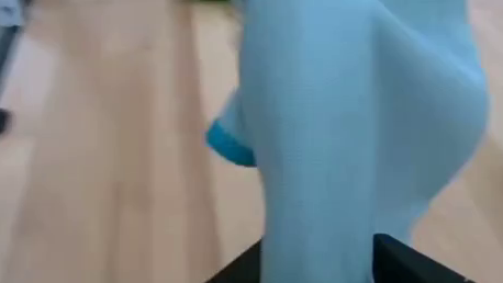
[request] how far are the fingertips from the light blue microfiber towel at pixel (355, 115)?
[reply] approx. 4.9 cm
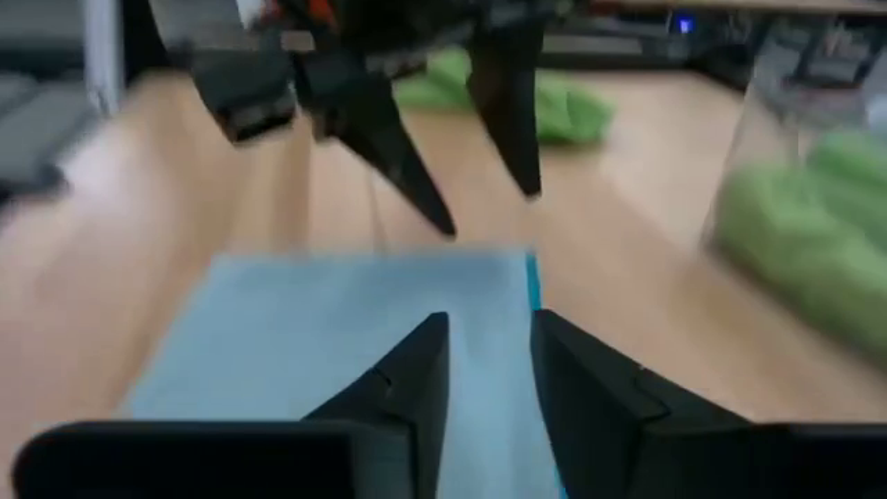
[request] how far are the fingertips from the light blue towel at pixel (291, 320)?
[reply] approx. 14.4 cm
